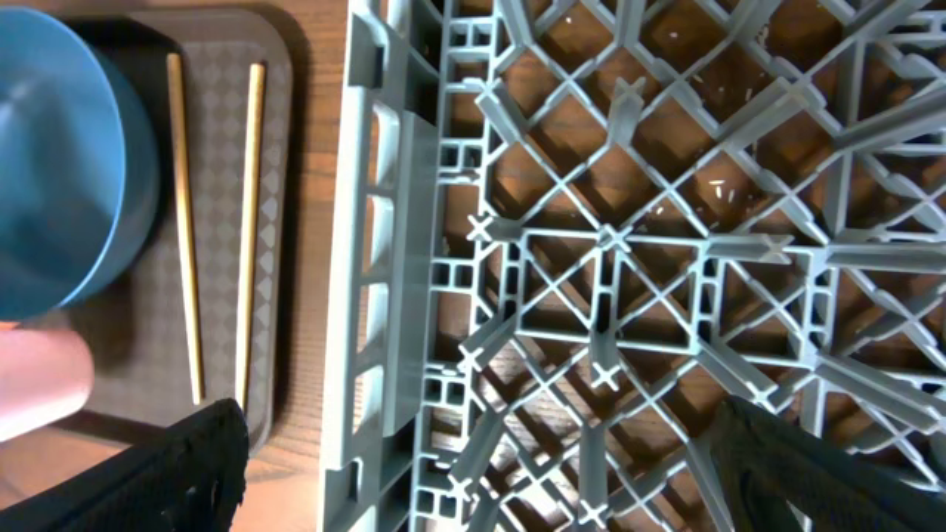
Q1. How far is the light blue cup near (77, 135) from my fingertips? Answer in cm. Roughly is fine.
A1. Approx. 41 cm.

